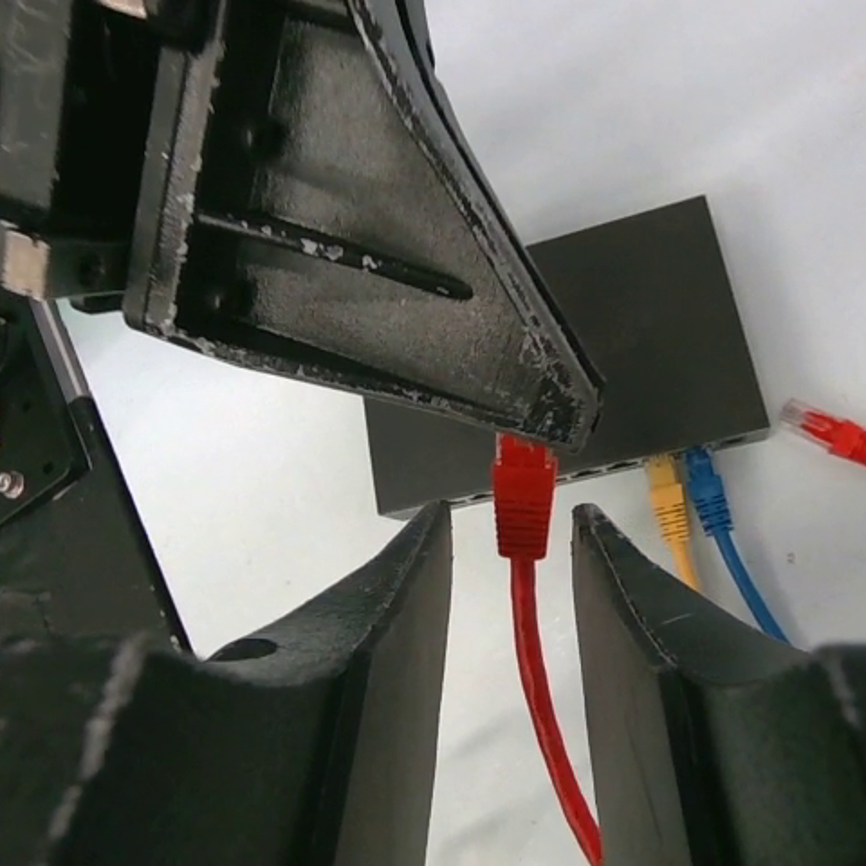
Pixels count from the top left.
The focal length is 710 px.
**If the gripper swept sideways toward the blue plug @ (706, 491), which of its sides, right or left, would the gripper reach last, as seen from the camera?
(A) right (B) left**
(A)

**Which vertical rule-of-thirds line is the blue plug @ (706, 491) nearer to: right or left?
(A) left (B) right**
(B)

